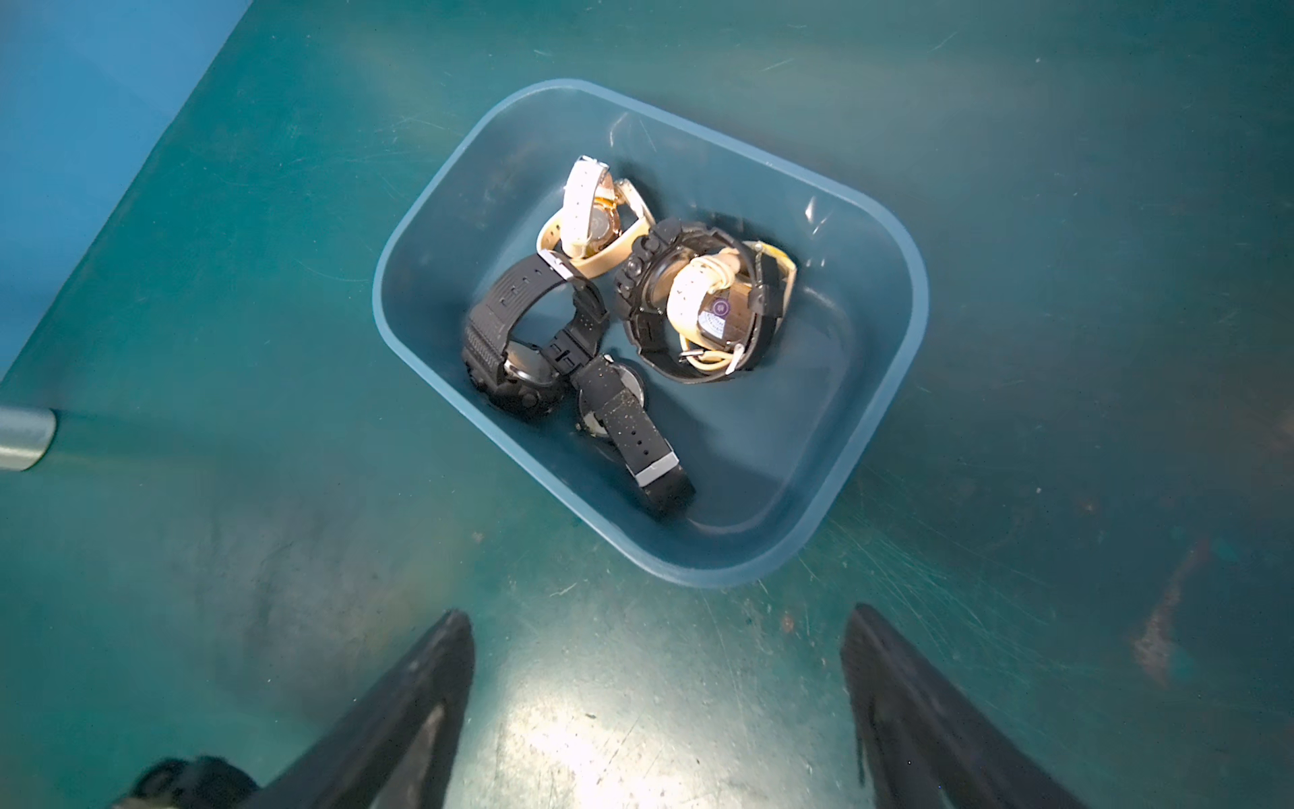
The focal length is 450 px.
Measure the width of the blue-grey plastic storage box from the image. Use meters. About 0.170 meters
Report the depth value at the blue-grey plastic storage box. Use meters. About 0.234 meters
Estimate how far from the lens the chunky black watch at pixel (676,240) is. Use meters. About 0.219 meters
